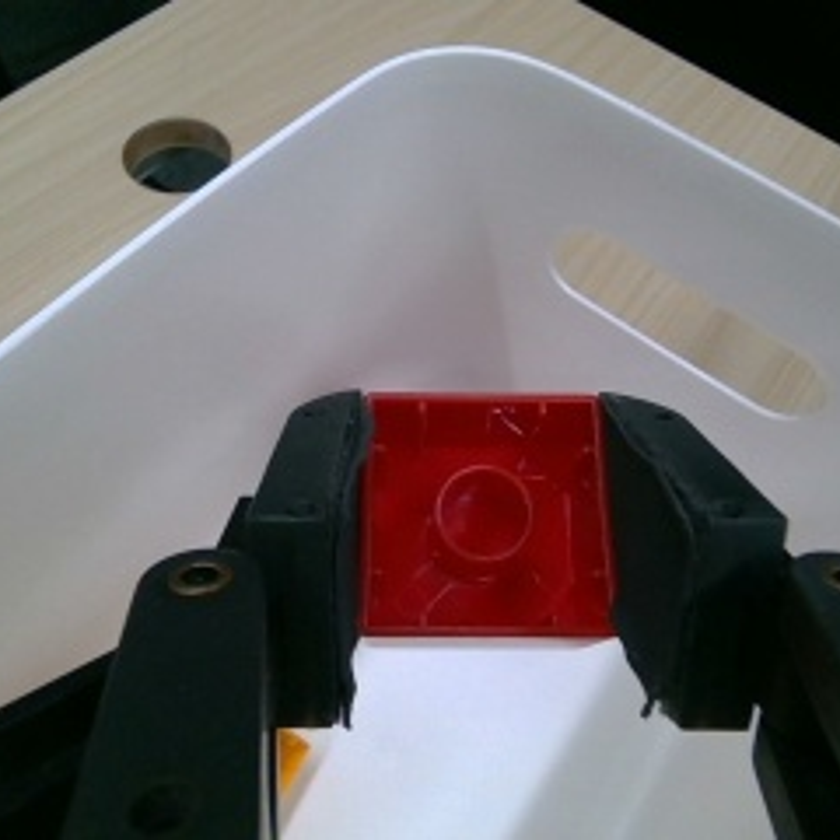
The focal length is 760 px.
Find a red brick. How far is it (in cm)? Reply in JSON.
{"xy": [481, 533], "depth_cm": 9.8}
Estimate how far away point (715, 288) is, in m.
0.20
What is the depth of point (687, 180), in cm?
17.9
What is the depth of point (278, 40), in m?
0.40
